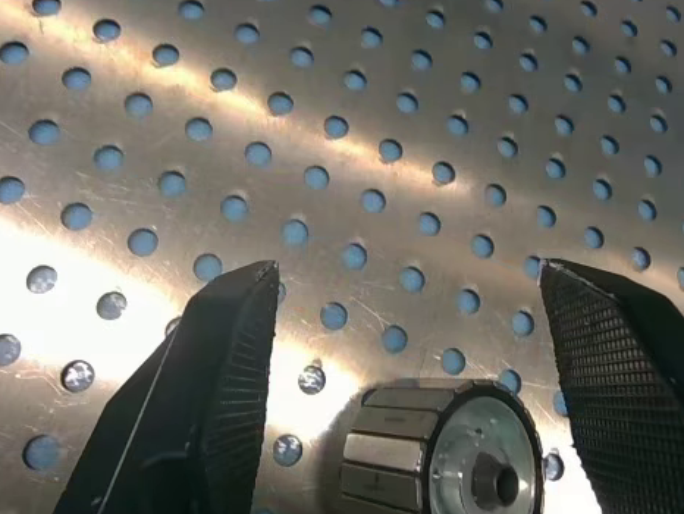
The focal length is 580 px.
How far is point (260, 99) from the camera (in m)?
0.180
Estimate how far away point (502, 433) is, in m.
0.134
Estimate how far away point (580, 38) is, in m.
0.231
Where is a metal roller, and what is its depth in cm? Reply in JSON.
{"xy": [442, 455], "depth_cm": 13.0}
